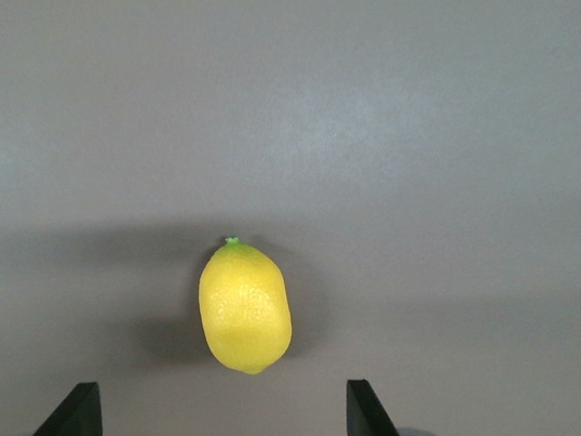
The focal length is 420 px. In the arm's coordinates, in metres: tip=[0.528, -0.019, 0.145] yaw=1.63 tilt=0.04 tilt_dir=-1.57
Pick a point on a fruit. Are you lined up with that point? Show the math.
Fruit: pixel (246, 307)
Where the gripper would land: (239, 316)
Error right in the image ~ 0.005 m
Error up in the image ~ 0.005 m
Image right, in the arm's axes = (cos(yaw), sin(yaw)) = (cos(1.63), sin(1.63)) = (-0.059, 0.998)
Image up, in the arm's axes = (-sin(yaw), cos(yaw)) = (-0.998, -0.059)
Move = error right * image right + error up * image up = 0.005 * (-0.059, 0.998) + 0.005 * (-0.998, -0.059) = (-0.005, 0.005) m
Goal = tip + move = (0.528, -0.019) + (-0.005, 0.005) = (0.523, -0.014) m
Length of the move = sqrt((-0.005)**2 + 0.005**2) = 0.007 m
Lined up (within 0.02 m)? 0.007 < 0.02, so yes
